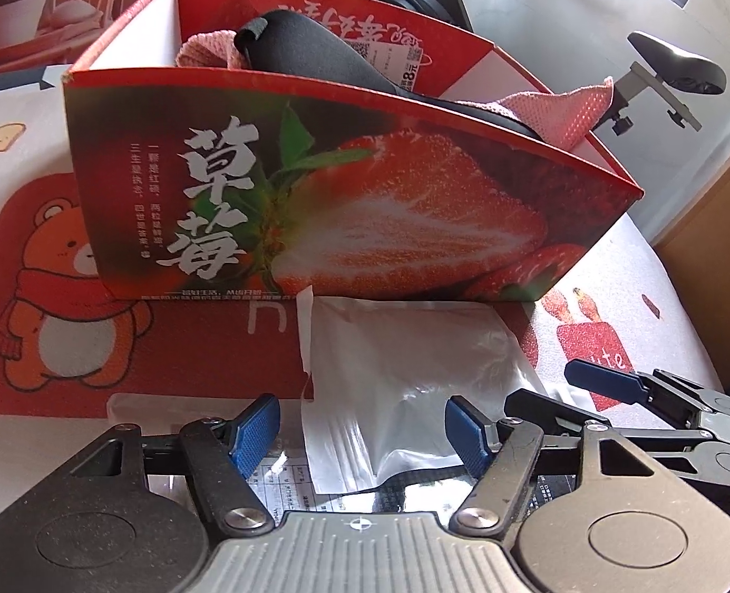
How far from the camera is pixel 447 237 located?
201 millimetres

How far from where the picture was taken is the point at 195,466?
7.5cm

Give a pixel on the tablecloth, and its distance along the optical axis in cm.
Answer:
(52, 280), 17.3 cm

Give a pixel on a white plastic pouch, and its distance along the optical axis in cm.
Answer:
[395,375], 19.6 cm

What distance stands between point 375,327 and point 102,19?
28.89 inches

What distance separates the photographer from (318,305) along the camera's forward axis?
0.697 feet

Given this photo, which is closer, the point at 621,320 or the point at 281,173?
the point at 281,173

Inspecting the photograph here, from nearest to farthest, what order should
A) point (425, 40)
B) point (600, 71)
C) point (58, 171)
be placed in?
point (58, 171) < point (425, 40) < point (600, 71)

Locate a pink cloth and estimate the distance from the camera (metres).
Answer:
[574, 111], 0.231 metres

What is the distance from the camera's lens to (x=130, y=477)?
64 millimetres

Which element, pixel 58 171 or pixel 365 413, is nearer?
pixel 365 413

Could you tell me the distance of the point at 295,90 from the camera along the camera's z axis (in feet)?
0.384

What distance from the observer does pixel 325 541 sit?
5.4cm

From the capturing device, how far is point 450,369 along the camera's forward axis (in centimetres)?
21.1

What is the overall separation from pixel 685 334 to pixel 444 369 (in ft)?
1.365

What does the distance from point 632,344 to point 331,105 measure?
35.6 centimetres

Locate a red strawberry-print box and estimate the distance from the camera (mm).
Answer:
(369, 205), 169 mm

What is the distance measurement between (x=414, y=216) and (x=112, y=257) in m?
0.144

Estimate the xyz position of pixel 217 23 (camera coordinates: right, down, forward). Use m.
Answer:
(-0.120, -0.226, 0.250)

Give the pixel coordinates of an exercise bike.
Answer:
(674,69)

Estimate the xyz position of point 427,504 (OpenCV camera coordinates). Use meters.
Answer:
(0.029, 0.094, 0.159)

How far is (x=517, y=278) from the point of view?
255mm
